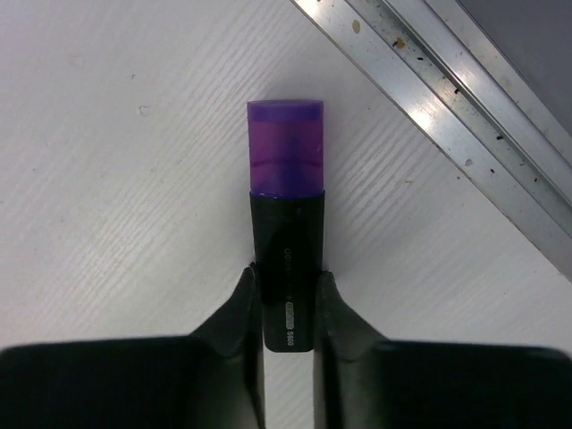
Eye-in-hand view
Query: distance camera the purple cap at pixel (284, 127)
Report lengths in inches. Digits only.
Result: 4.5
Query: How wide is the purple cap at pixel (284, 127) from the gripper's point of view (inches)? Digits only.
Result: 1.0
